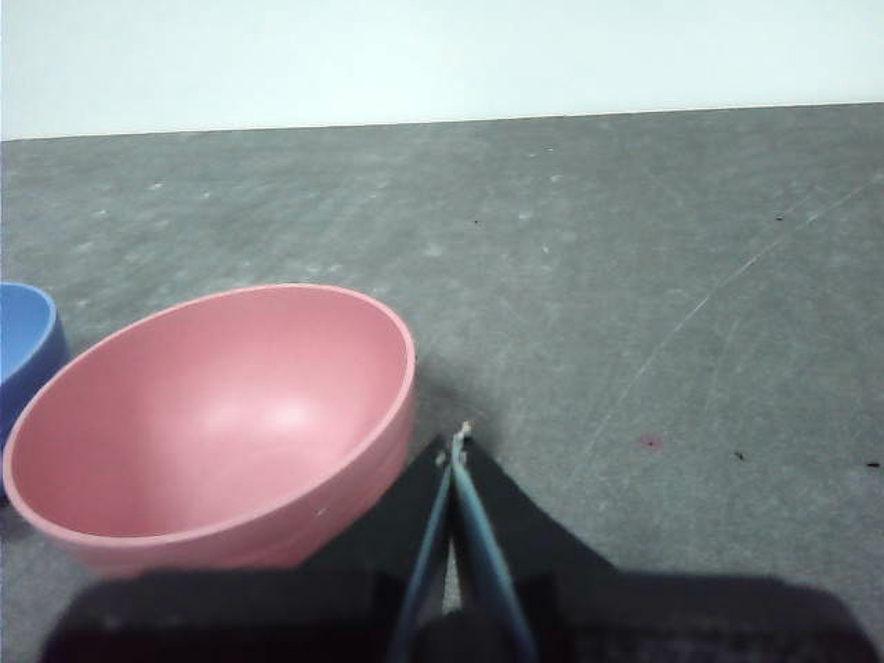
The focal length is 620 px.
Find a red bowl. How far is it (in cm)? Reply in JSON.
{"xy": [228, 428], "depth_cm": 30.1}
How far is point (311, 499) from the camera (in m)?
0.187
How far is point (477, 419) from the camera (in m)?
0.315
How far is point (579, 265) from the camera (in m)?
0.432
